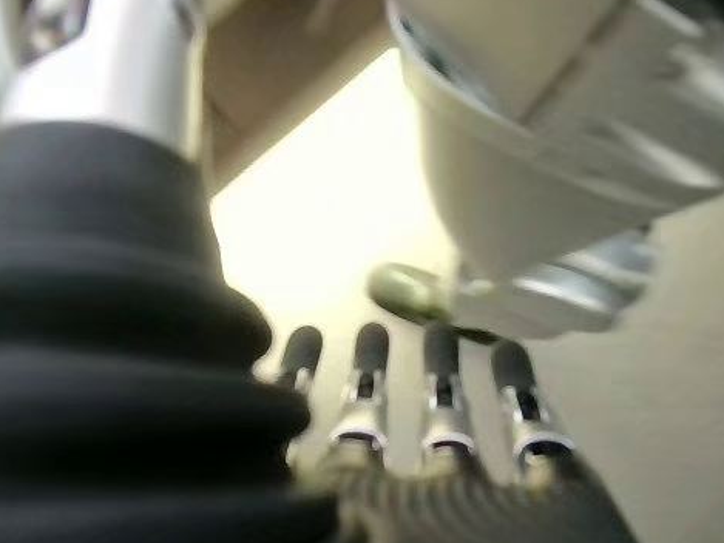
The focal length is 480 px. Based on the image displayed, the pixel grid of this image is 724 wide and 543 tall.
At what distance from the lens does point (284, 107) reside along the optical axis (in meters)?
0.417

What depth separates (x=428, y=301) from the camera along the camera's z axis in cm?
56.8

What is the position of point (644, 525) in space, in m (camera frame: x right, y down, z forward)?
(0.290, 0.260, 0.505)

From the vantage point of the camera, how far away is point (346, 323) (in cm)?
57.6

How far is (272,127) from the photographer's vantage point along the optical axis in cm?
43.5

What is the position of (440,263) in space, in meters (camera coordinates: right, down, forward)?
(0.095, -0.011, 0.572)

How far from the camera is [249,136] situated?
1.397 ft

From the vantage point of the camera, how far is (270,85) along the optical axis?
1.363ft

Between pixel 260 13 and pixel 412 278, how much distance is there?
0.316 metres

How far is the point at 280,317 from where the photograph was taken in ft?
1.925

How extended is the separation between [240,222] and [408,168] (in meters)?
0.214

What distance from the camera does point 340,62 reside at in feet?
1.363

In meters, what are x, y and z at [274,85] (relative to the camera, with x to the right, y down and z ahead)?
(-0.075, -0.160, 0.415)

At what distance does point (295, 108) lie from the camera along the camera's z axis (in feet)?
1.391
